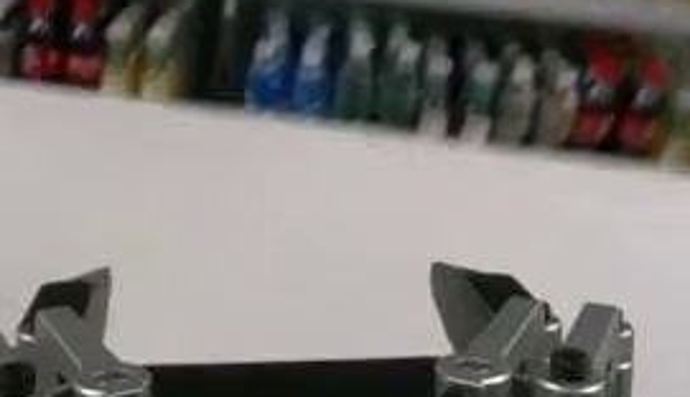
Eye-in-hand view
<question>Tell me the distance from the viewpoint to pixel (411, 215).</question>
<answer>0.5 m.</answer>
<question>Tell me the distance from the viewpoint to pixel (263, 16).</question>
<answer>1.6 m.</answer>
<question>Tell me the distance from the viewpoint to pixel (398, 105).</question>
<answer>1.5 m.</answer>
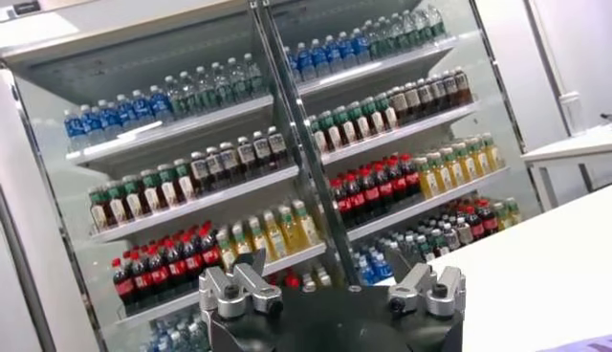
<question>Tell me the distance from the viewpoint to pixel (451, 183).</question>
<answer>1.5 m.</answer>
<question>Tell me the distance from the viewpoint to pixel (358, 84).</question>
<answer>1.6 m.</answer>
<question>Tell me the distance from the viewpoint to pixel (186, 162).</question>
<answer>1.3 m.</answer>
